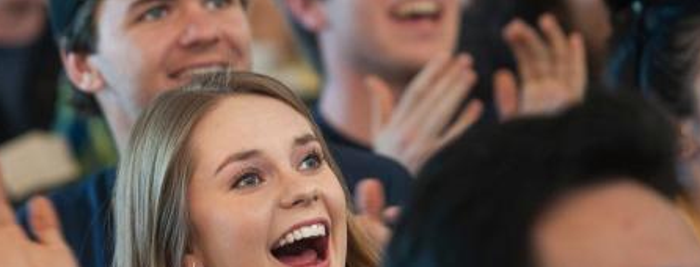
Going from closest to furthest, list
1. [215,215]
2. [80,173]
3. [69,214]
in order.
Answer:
1. [215,215]
2. [69,214]
3. [80,173]

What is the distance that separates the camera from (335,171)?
593cm

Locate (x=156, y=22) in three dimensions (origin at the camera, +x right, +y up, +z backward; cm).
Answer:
(-35, 20, -738)

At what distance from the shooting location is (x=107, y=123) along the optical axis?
25.2 feet

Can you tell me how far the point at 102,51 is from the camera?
7472 mm

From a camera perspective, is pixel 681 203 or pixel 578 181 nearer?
pixel 578 181

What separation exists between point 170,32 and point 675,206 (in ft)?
10.5

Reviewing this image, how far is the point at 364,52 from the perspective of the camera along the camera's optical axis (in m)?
8.41

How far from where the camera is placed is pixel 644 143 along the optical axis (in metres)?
4.17

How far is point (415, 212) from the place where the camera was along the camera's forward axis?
4.14 meters

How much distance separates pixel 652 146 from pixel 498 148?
0.17 m

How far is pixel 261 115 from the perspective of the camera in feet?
19.3

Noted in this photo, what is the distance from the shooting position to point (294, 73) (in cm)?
1102

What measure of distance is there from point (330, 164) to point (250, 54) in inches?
63.9

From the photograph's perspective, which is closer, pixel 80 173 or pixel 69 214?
pixel 69 214

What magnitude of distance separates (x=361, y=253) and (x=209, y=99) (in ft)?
1.05

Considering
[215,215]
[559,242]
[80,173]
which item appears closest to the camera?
[559,242]

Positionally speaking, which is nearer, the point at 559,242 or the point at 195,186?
the point at 559,242

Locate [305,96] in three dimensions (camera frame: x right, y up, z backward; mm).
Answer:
(-112, 92, -10245)

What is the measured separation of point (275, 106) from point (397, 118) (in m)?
1.85

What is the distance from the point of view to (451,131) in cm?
778

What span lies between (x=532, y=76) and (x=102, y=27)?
93 cm

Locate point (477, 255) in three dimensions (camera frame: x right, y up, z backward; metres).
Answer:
(0.12, -0.12, -4.00)
